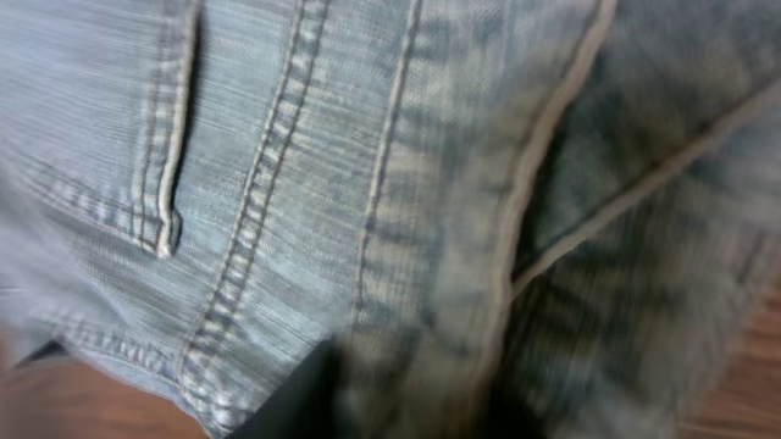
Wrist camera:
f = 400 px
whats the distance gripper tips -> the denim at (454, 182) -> around 2.6 in
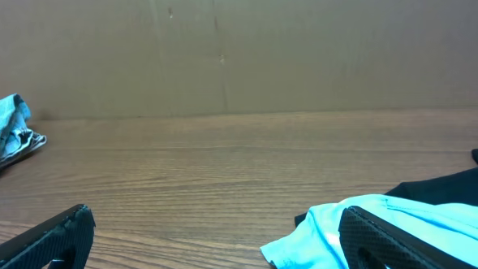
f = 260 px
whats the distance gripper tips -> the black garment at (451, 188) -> around 14.8 in
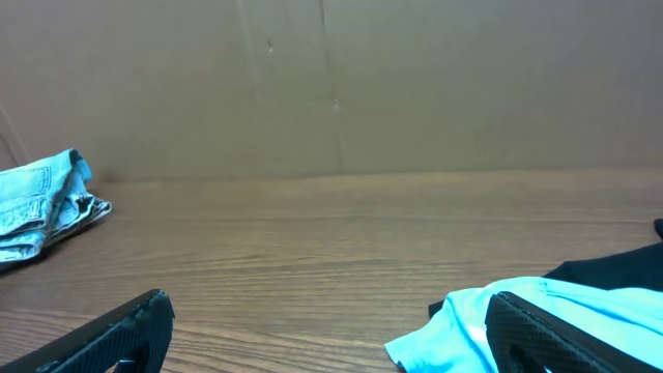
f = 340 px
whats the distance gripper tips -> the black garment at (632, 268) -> around 14.9 in
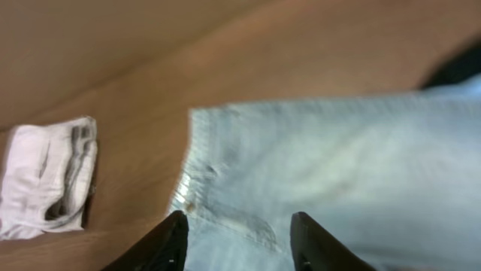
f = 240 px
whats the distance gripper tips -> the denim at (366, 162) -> around 12.8 in
